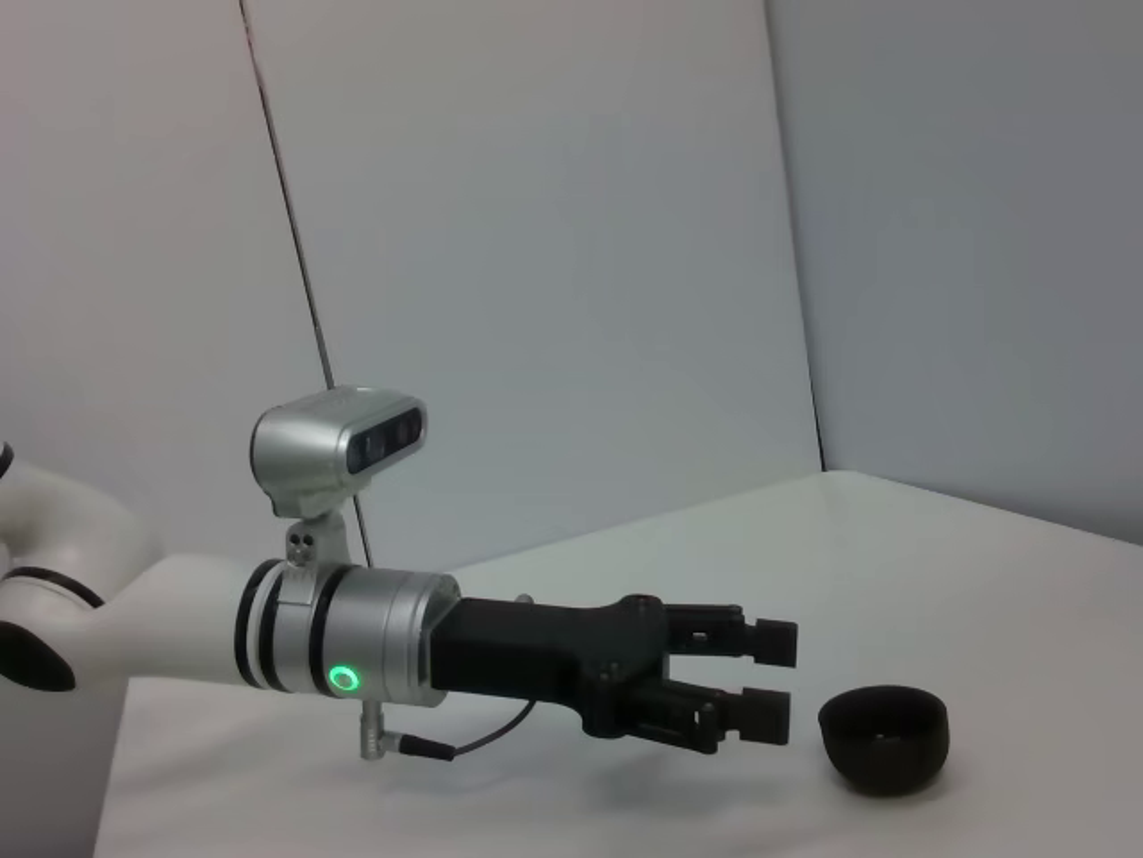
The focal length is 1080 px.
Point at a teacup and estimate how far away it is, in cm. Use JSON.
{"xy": [883, 739], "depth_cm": 42.8}
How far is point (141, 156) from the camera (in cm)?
72.2
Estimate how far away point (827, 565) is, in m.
0.709
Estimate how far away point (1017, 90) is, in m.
0.665
